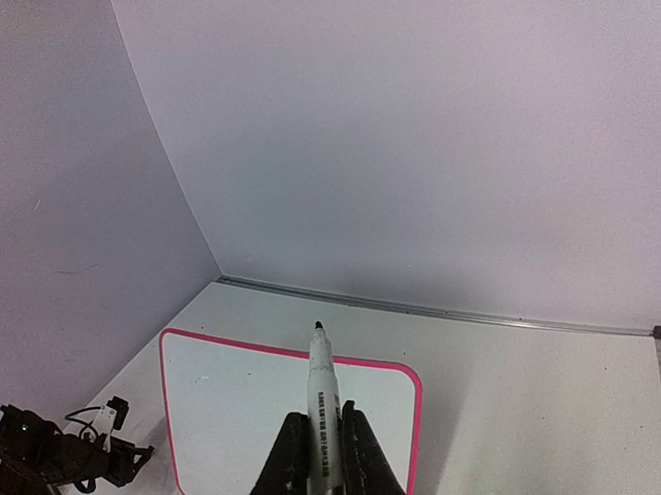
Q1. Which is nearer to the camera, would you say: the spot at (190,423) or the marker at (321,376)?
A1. The marker at (321,376)

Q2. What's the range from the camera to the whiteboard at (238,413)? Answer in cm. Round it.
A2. ~37 cm

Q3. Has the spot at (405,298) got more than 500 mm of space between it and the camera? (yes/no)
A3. Yes

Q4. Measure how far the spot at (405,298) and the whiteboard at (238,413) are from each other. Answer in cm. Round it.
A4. ~46 cm

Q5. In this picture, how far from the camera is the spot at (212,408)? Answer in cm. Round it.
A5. ~38 cm

